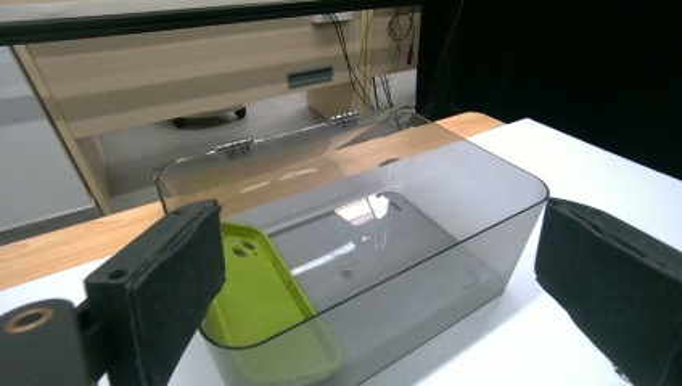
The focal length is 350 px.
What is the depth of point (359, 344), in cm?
19.1
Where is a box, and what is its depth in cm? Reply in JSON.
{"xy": [382, 216], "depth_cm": 36.0}
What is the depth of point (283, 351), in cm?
15.6
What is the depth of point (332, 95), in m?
1.993
